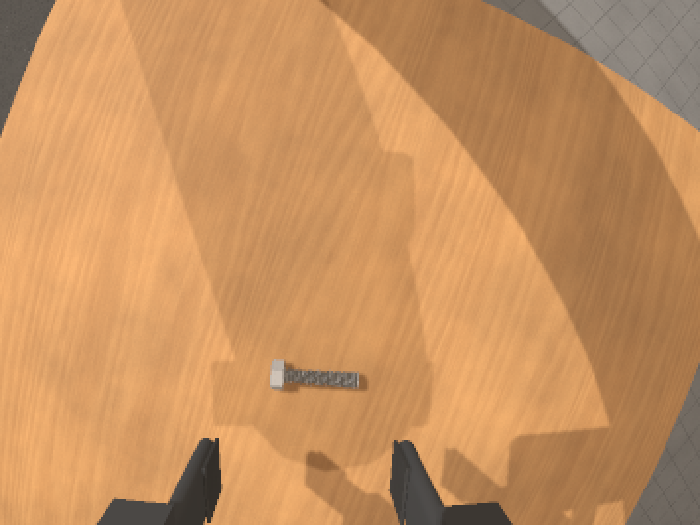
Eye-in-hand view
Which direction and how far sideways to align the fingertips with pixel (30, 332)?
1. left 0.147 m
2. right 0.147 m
1
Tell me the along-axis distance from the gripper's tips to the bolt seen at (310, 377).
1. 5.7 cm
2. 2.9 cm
1
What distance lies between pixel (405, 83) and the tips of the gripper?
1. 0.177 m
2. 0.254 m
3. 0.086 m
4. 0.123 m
1
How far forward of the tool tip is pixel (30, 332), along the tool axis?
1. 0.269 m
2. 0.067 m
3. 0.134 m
2
